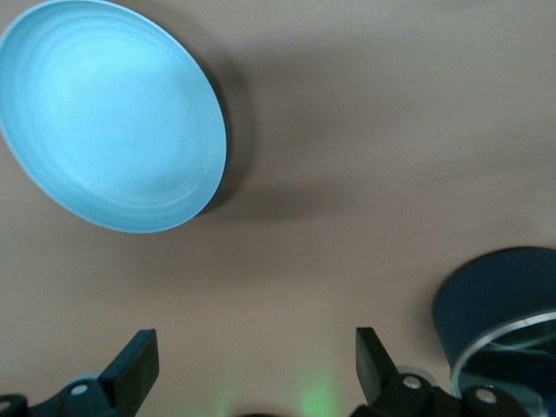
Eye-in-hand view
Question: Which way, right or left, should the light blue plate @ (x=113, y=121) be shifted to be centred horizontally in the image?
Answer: right

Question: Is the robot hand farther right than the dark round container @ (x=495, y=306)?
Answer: no

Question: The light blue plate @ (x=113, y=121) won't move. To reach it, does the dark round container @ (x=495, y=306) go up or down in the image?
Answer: up

